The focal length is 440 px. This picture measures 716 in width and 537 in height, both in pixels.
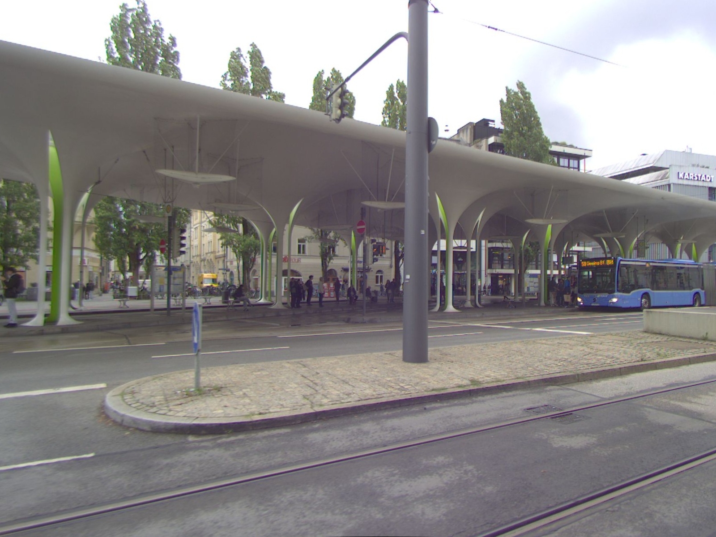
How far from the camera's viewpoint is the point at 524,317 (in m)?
17.8

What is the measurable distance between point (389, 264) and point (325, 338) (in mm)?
47307

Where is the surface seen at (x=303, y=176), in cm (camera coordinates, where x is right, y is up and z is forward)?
(-276, 449, 2270)

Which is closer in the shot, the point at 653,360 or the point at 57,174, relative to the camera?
the point at 653,360

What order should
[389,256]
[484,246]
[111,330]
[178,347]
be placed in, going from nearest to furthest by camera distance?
[178,347] → [111,330] → [389,256] → [484,246]

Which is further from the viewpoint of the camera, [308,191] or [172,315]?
[308,191]

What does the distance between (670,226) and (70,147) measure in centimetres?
4666

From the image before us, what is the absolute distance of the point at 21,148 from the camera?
562 inches

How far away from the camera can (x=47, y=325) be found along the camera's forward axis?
13.6 meters

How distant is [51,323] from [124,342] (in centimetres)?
466

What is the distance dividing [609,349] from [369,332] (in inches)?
251

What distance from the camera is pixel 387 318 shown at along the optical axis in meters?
18.2

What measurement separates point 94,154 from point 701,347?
18.0 m

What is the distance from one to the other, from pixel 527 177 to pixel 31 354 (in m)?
19.9

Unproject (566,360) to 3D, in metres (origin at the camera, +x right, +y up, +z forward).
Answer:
(3.40, -1.44, 6.98)

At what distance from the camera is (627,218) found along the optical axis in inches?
1275

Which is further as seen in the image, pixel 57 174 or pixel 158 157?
pixel 158 157

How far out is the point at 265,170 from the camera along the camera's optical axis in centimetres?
2218

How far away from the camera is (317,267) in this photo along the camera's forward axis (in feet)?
181

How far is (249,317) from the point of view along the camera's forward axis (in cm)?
1816

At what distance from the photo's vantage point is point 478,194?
26.0 meters

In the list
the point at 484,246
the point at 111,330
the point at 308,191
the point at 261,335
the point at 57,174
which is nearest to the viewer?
the point at 261,335

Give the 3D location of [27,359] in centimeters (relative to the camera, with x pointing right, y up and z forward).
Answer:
(-587, -155, 817)
